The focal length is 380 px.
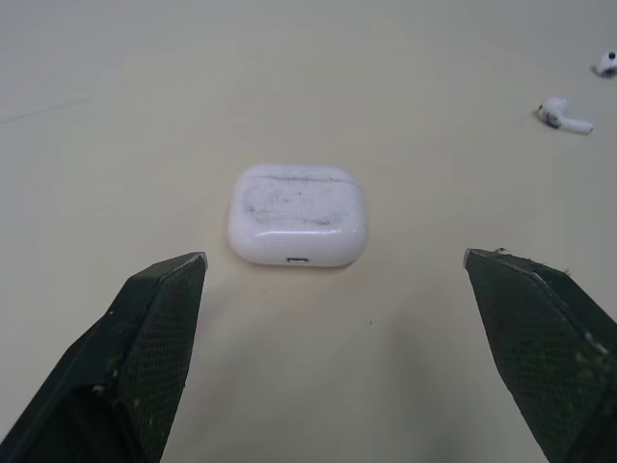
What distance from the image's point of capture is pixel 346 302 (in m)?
0.13

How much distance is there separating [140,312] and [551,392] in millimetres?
73

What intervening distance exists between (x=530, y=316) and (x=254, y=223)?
87mm

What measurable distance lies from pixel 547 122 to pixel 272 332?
0.650 ft

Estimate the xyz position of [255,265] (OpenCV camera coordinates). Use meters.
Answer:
(-0.019, 0.012, 0.139)

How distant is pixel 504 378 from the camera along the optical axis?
0.08 meters

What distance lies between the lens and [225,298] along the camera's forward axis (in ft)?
0.42

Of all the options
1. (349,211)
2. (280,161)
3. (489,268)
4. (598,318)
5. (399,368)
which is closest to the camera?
(598,318)

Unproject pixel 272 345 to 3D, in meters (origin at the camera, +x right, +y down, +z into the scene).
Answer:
(-0.011, 0.034, 0.114)

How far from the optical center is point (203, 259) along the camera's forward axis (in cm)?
9.6

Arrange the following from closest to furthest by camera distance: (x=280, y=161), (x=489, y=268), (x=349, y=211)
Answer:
(x=489, y=268), (x=349, y=211), (x=280, y=161)

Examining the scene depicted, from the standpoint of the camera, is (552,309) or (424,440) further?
(424,440)

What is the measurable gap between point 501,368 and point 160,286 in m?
0.07

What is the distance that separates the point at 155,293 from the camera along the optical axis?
0.07 metres

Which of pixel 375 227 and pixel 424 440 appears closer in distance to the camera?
pixel 424 440

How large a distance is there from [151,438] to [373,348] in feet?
0.23

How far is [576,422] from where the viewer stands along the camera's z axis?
6.1 centimetres

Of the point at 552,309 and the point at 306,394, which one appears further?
the point at 306,394

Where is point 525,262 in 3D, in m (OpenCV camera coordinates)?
(0.046, 0.006, 0.080)

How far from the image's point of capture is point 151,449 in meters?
0.06

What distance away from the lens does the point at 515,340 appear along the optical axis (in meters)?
0.08

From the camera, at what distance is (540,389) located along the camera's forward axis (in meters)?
0.07
